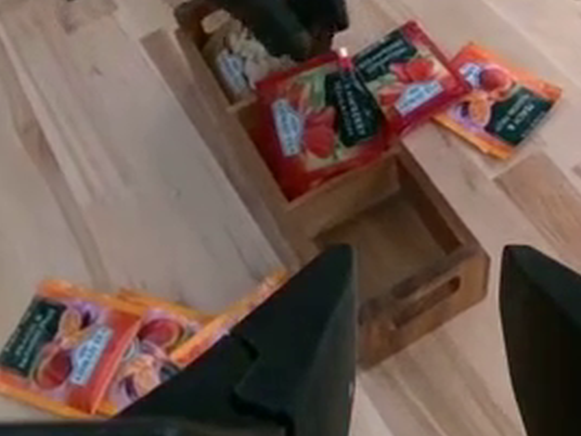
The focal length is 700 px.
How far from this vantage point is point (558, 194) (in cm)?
40.4

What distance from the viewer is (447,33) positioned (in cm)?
47.9

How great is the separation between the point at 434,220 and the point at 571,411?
0.306 meters

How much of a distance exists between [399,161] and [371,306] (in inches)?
3.49

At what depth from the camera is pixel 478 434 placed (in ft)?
1.153

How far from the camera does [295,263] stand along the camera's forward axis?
41.6 cm

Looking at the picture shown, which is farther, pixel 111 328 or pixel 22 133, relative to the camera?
pixel 22 133

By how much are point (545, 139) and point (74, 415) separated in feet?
1.013

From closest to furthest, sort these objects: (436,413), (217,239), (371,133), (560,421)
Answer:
(560,421) < (436,413) < (371,133) < (217,239)

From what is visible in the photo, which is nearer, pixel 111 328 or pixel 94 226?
pixel 111 328

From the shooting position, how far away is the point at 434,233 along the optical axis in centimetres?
38.9

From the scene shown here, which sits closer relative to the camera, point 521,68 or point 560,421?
point 560,421

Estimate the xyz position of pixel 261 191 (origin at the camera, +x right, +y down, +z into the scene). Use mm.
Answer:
(-16, -16, 413)

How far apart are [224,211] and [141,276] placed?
0.200ft

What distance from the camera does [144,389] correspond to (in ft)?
1.295

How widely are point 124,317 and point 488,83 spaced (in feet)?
0.868

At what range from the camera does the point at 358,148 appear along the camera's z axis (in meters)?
0.392

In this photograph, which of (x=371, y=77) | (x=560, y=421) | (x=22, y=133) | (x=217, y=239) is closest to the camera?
(x=560, y=421)

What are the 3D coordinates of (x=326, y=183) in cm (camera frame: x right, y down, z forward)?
(2.1, -2.0, 38.9)

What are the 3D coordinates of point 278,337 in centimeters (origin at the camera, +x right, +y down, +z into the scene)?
(-0.1, 1.2, 7.6)

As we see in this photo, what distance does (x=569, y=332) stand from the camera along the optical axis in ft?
0.248

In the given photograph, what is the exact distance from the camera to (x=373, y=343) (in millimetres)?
362

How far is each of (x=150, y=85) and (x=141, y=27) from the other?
6.0 cm
